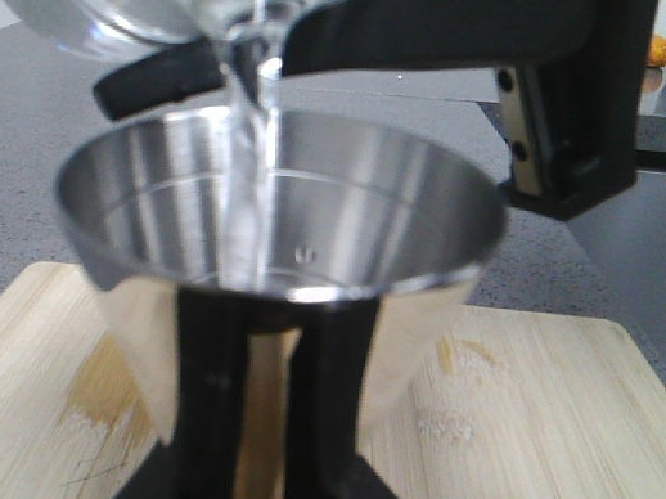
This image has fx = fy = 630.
The pale wooden board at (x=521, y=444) is positioned to the gripper's right.
The pale wooden board is at a depth of 21.7 cm.
